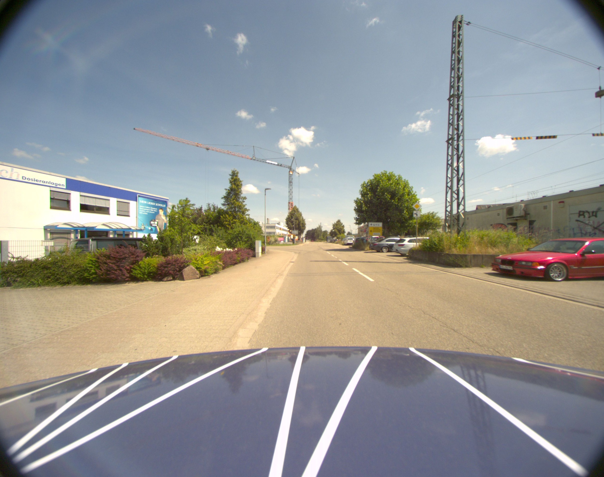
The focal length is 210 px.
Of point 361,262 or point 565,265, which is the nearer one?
point 565,265

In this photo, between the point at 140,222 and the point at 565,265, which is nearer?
the point at 565,265

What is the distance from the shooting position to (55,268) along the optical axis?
25.3 feet

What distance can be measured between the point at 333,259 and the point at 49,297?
14268 millimetres

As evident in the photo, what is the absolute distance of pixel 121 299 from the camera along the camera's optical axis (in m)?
6.25

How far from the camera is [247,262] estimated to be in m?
13.9

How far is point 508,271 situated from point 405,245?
8.32m

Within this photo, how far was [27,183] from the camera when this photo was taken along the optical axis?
533 inches

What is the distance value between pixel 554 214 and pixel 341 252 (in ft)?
51.3

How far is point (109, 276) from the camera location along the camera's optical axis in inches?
299

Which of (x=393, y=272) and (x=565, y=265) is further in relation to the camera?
(x=393, y=272)

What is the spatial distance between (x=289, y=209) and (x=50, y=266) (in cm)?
6911

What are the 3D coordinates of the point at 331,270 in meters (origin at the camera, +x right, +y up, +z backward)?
(1.41, -1.51, -10.78)

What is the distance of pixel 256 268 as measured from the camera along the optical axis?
12.0 metres

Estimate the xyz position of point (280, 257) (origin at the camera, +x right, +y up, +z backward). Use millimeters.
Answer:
(-1960, -1409, -18212)

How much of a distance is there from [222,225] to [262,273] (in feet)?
47.1

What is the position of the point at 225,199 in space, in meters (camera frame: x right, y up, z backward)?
(-8.26, 4.43, -22.70)

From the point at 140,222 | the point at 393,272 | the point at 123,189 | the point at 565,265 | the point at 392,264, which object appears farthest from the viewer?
the point at 140,222

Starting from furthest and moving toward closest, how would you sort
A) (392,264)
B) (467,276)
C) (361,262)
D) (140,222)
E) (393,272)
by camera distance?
(140,222), (361,262), (392,264), (393,272), (467,276)

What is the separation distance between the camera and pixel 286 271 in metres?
10.8

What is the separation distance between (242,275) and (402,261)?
32.8 ft

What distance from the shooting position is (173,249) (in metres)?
13.0

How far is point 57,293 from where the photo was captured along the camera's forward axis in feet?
24.0
